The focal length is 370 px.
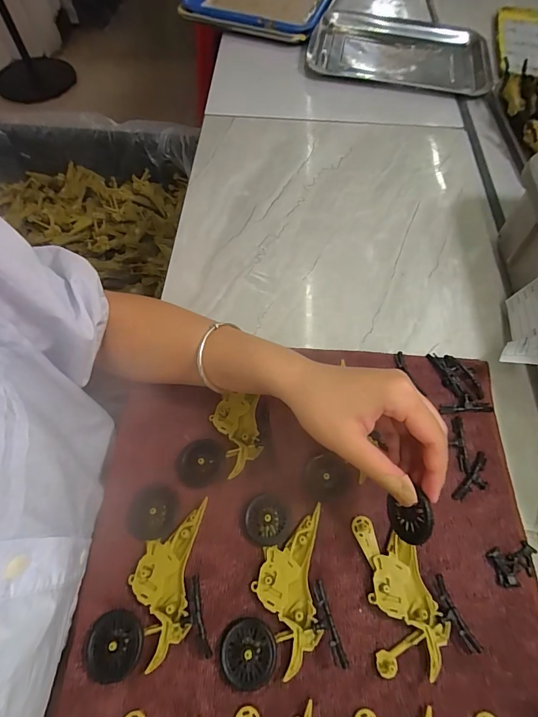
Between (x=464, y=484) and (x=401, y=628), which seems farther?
(x=464, y=484)

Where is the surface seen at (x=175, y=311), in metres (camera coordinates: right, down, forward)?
(-0.080, -0.042, 0.320)

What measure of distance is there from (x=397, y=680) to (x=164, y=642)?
160mm

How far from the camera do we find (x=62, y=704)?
0.836ft

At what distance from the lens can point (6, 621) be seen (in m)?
0.19

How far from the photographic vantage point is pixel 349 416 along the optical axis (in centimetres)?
23.6

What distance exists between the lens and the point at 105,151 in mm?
703

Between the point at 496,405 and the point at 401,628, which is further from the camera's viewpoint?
the point at 496,405

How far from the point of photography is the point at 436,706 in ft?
0.83

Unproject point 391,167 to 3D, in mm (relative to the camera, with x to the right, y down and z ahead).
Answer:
(168, -263, 488)

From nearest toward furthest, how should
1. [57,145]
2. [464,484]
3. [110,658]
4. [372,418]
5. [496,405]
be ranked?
1. [372,418]
2. [110,658]
3. [464,484]
4. [496,405]
5. [57,145]

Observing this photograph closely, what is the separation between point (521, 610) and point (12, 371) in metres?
0.39

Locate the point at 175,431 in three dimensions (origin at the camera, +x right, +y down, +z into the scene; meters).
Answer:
(-0.082, 0.064, 0.335)

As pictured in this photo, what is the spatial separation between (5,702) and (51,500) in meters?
0.09

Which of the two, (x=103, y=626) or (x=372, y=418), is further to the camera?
(x=103, y=626)

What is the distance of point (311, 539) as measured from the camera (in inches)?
11.36

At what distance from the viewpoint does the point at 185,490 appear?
0.31 metres

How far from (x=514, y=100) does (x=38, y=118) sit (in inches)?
31.81

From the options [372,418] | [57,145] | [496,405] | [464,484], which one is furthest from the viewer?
[57,145]

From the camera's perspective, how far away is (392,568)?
0.915ft

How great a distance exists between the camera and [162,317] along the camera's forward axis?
0.31 metres

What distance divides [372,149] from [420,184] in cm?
9.0

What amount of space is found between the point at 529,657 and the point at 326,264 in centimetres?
37.5
